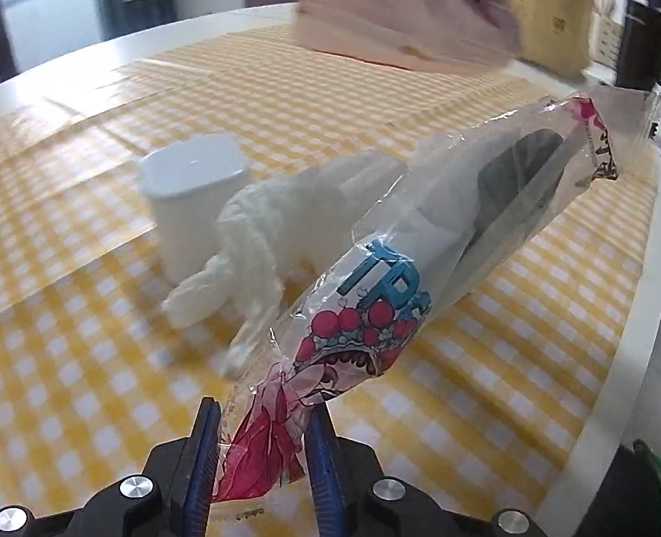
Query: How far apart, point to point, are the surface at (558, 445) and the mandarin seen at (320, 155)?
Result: I can't spot any mandarin.
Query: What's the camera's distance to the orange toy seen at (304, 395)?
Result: I'd need a view that shows the orange toy, and this one doesn't.
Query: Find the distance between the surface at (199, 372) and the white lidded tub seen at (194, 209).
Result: It's about 0.079 meters.
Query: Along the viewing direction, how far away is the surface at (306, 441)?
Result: I'd estimate 0.100 meters.
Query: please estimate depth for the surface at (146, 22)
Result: 2.627 meters or so.
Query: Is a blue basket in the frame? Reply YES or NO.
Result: NO.
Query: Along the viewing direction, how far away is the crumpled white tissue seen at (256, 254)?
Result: Close to 0.182 meters.
